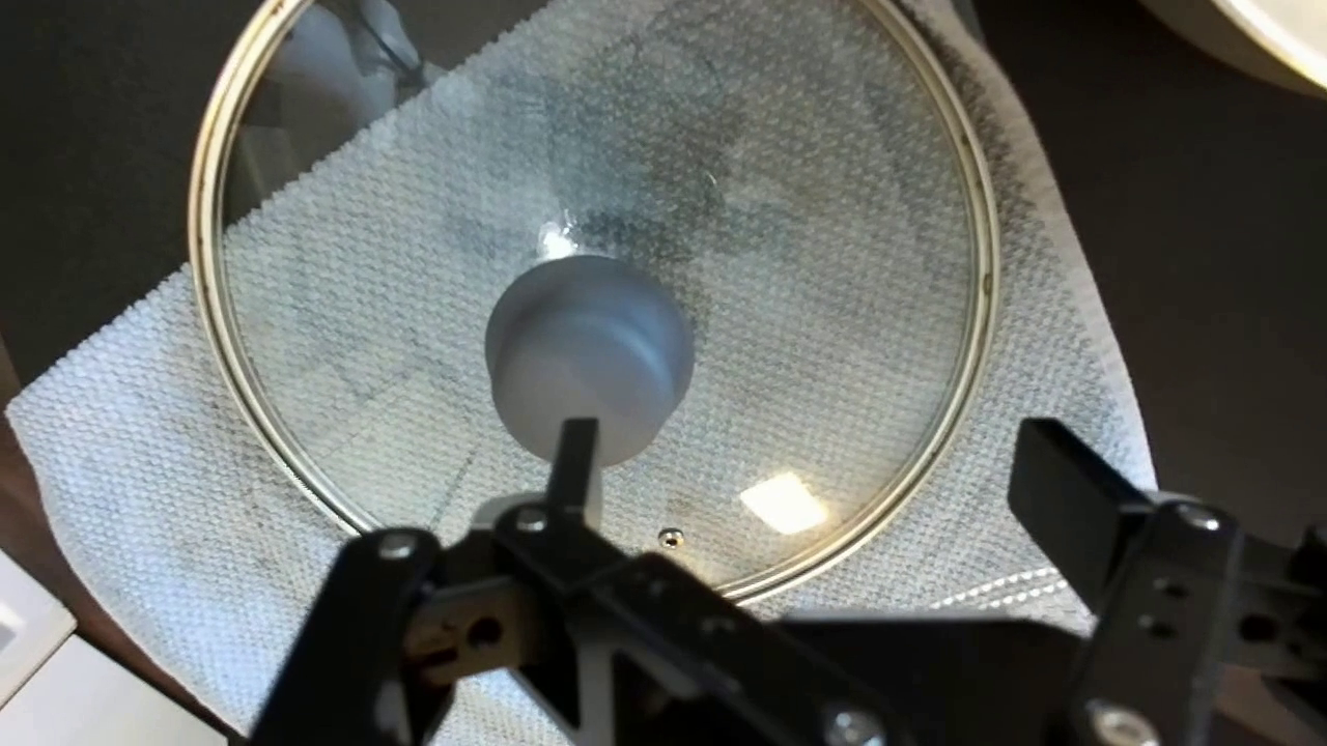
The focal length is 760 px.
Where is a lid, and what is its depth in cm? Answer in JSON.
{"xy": [716, 143], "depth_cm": 23.7}
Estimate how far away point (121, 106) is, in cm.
23.8
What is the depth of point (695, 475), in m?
0.296
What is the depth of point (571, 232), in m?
0.252
